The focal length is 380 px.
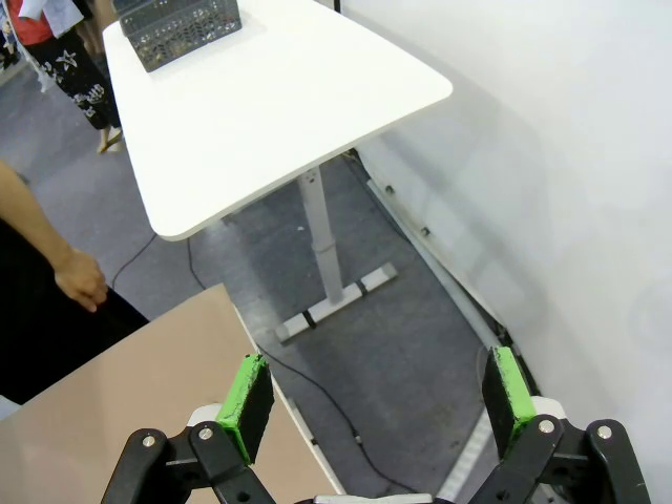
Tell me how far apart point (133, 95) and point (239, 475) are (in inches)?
30.14

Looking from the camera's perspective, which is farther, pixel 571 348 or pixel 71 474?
pixel 571 348

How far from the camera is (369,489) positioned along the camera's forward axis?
993 mm

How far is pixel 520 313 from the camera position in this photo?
949 mm

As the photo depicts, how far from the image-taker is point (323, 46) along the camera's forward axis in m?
0.67

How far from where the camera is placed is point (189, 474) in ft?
0.28

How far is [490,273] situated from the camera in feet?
3.30

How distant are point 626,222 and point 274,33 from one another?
77.2 cm

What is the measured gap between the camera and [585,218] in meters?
0.59

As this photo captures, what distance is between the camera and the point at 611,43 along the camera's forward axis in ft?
1.21

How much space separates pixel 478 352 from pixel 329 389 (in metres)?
0.51

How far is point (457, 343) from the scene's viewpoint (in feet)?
3.95

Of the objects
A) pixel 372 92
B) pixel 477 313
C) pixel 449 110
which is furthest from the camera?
pixel 477 313

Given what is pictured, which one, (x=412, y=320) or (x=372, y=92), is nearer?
(x=372, y=92)

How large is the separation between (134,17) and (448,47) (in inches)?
26.70

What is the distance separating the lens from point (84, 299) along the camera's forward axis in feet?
1.77

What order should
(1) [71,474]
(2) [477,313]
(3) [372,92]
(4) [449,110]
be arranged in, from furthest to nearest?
(2) [477,313], (4) [449,110], (3) [372,92], (1) [71,474]

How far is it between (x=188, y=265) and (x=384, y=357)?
839 mm

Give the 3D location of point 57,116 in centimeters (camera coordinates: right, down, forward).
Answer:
(-216.7, -109.8, 218.6)

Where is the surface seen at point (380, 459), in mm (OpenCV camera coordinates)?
(119, 601, 1038)

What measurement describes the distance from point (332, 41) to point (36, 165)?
2.42 m

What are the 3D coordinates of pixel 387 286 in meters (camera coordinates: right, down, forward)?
(0.163, 0.092, 1.318)
